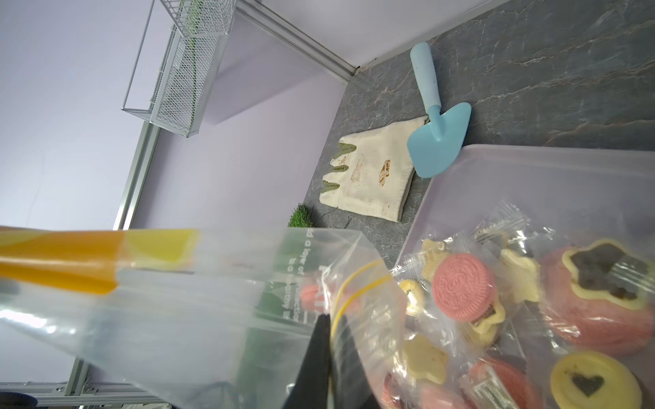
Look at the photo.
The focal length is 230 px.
how far point <517, 336> from point <307, 44>
Use cm. Number only. 63.7
Which one is deeper in the image, point <517, 336> or point <307, 44>? point <307, 44>
Depth reading at point <207, 211>? Use cm. Number only. 61.1
